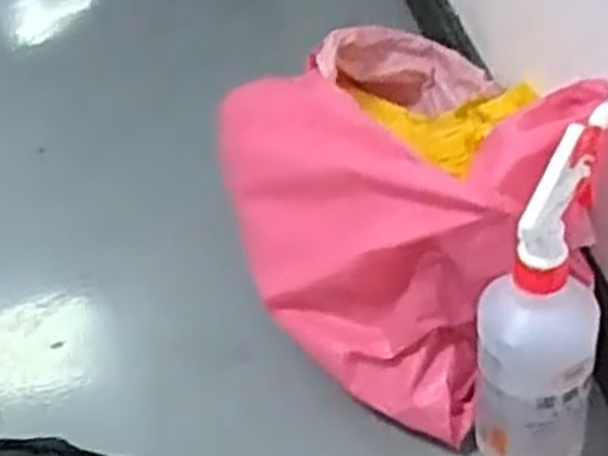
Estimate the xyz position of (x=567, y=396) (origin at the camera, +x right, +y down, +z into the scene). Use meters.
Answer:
(0.170, 0.110, 0.639)

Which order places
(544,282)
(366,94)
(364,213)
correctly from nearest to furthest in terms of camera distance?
1. (544,282)
2. (364,213)
3. (366,94)

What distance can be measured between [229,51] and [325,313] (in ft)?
2.214

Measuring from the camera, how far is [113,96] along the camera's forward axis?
4.471ft

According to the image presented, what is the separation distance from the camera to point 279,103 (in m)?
0.854

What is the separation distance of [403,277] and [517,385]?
0.113 meters

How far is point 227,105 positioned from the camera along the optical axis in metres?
0.895

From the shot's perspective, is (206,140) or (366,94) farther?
(206,140)

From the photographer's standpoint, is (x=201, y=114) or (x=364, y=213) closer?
(x=364, y=213)

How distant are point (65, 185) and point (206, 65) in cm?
29.9

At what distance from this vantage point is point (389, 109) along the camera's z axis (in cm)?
90.5

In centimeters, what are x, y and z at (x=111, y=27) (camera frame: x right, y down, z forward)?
(-27.1, -28.3, 136.0)

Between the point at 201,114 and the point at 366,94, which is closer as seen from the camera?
the point at 366,94

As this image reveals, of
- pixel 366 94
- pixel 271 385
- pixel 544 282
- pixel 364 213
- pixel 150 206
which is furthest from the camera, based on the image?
pixel 150 206

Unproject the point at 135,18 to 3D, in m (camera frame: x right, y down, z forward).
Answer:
(-0.230, -0.285, 1.320)

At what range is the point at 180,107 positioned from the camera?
1.370 meters

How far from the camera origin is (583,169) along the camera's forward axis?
57.1 centimetres

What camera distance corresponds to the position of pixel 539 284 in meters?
0.592

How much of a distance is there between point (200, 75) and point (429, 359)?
2.455 feet

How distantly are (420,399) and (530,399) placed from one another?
9.8 centimetres

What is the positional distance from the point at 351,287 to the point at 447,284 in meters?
0.073

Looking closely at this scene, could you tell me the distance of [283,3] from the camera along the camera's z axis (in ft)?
4.507

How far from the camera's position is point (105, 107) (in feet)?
4.503
